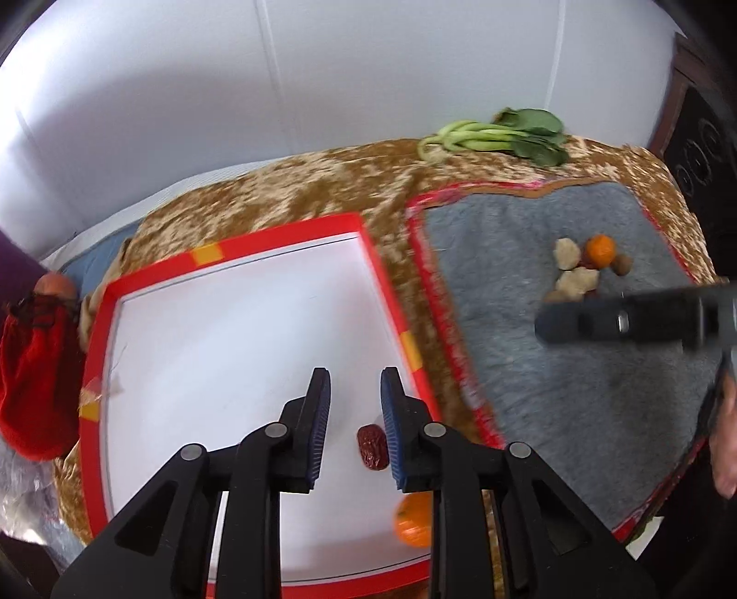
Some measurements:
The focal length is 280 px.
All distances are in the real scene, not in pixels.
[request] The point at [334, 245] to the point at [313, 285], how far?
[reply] 1.7 in.
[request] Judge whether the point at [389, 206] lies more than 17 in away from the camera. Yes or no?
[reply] No.
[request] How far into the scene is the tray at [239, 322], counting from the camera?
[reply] 8.1 in.
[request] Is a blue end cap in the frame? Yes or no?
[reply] No.
